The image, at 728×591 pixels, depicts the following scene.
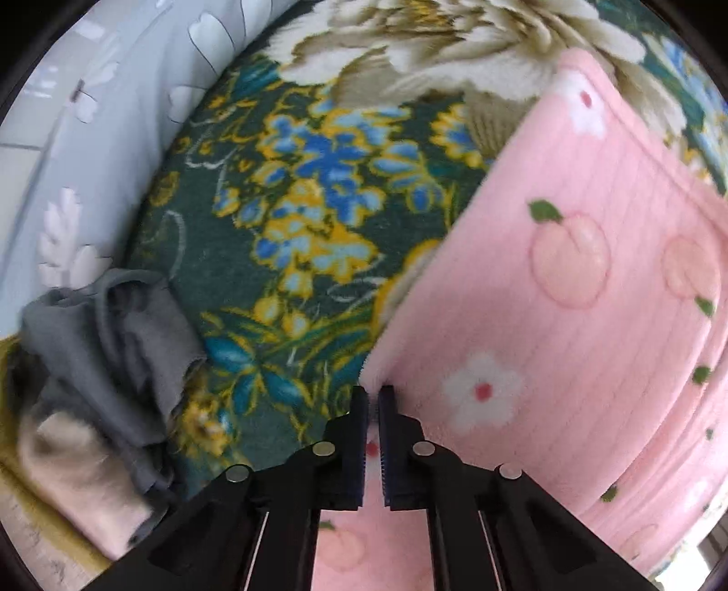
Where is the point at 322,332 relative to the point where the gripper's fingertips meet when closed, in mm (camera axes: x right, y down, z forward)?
(-23, -30, 1)

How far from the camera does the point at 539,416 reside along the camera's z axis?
10.4 cm

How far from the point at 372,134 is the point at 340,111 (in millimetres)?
25

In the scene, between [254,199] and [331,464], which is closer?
[331,464]

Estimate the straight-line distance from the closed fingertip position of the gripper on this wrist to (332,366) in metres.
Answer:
0.023

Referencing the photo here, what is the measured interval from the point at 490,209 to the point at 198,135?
7.60 inches

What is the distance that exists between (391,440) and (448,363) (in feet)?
0.148

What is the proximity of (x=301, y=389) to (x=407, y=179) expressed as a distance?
0.374 ft

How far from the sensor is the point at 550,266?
9.9 centimetres

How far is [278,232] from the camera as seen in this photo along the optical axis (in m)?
0.130

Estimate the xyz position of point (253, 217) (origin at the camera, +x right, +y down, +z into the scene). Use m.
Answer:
(-0.061, -0.054, 0.133)

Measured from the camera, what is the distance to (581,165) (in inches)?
3.47

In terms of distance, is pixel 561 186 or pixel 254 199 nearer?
pixel 561 186

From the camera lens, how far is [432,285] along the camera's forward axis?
115 mm

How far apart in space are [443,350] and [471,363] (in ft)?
0.045

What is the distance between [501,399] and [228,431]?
16.2 cm

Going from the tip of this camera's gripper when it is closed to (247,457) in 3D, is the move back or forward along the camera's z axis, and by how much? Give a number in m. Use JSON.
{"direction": "forward", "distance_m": 0.025}

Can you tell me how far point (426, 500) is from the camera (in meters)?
0.064

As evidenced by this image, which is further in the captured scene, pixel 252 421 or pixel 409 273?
pixel 252 421

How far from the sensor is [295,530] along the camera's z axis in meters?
0.046

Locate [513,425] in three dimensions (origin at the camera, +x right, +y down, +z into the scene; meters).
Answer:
(0.066, 0.049, 0.107)

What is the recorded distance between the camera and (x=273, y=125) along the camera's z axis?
4.89 inches

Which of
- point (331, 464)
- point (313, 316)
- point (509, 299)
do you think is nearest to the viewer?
point (331, 464)

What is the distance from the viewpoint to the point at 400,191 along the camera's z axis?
11.4cm

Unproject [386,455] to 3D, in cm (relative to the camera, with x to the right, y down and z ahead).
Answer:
(0.6, 4.2, 7.8)

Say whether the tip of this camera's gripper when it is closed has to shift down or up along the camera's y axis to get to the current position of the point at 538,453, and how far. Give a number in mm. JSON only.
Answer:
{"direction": "down", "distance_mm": 28}

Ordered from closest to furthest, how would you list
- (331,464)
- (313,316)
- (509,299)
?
1. (331,464)
2. (509,299)
3. (313,316)
